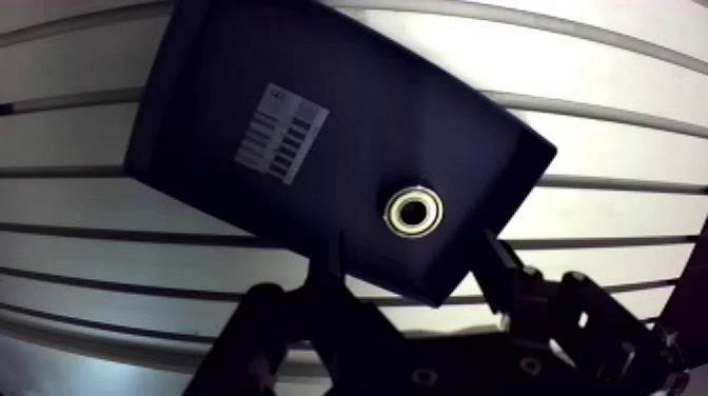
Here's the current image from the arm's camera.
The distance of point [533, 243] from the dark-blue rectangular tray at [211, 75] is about 241 millimetres.
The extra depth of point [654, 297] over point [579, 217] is 43 millimetres.
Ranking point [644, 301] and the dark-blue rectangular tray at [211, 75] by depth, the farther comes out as point [644, 301].
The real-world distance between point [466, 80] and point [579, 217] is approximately 136 millimetres.
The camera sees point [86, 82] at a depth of 208 millimetres.
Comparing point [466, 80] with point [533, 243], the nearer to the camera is point [466, 80].
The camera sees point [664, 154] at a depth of 229 millimetres.
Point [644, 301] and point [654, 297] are 14 millimetres apart.
